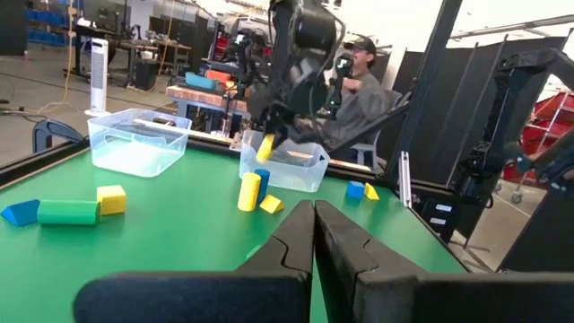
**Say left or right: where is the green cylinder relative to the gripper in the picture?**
left

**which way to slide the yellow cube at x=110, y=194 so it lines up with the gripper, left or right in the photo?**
right

